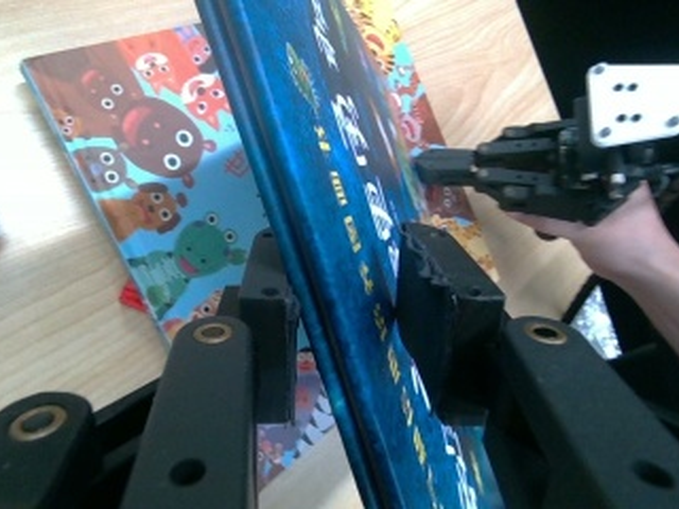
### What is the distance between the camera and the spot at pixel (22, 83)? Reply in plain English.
Approximately 0.224 m.

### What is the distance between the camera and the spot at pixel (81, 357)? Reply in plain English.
Approximately 0.228 m.

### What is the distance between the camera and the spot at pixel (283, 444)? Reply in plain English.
Approximately 0.267 m.

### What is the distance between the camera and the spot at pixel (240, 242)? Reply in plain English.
Approximately 0.266 m.

